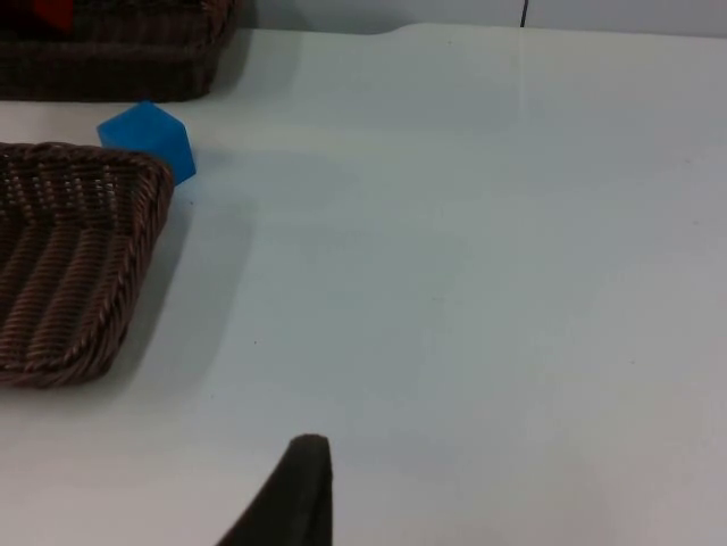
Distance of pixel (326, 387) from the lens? 0.448 m
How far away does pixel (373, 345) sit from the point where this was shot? 0.469 m
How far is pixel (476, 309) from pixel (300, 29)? 0.423 m
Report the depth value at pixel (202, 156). 0.597 m
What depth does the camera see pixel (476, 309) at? 0.487 m
